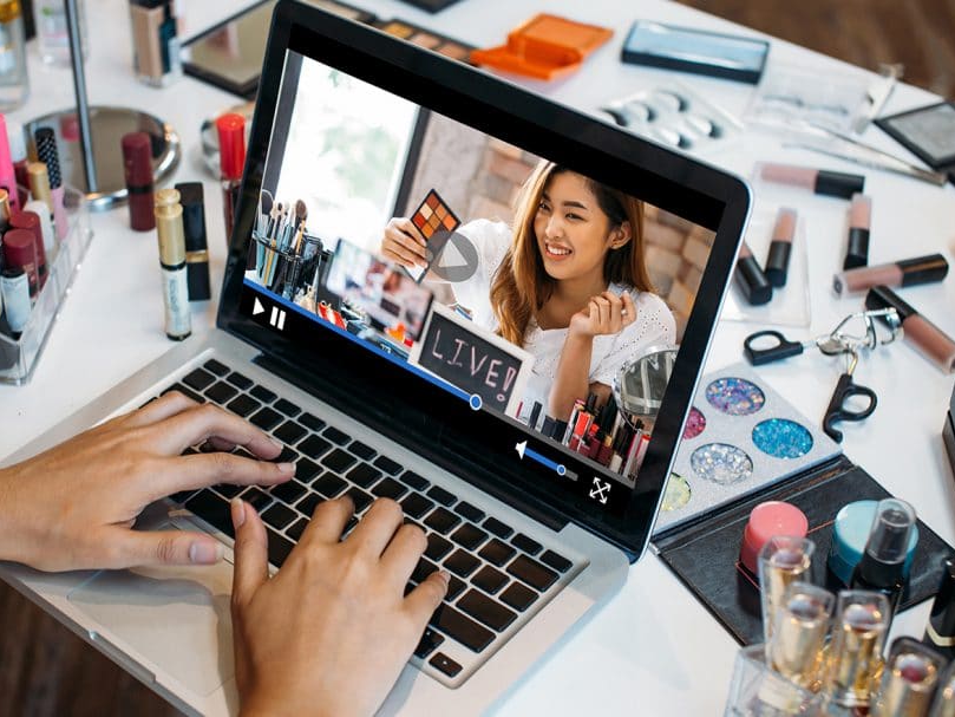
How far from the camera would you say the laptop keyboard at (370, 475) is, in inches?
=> 44.2 inches
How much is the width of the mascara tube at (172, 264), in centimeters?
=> 1.6 centimeters
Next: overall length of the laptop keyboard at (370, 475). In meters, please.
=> 0.234 meters
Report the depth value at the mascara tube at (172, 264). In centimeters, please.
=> 120.6 centimeters
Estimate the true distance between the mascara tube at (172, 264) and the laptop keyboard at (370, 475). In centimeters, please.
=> 19.3 centimeters
